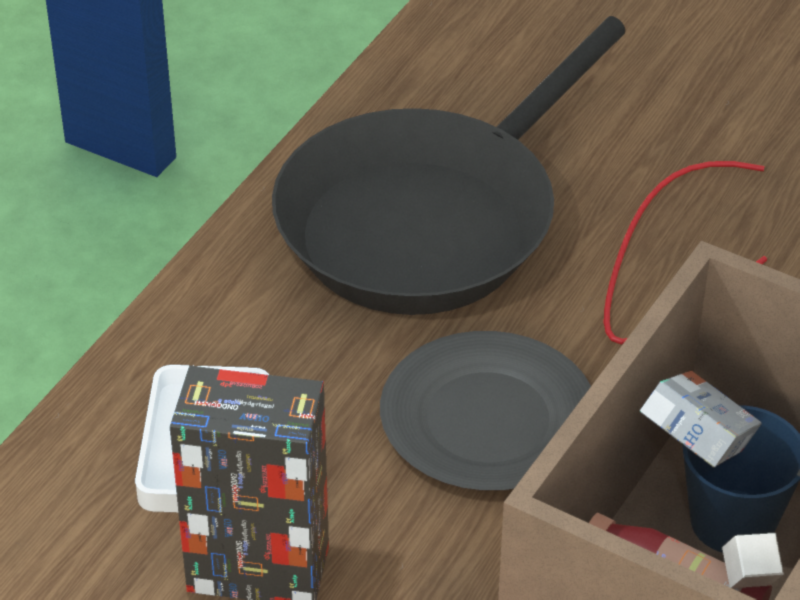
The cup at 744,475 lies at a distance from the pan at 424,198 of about 0.41 meters.
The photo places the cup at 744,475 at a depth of 1.64 meters.
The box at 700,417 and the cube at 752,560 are 0.12 meters apart.
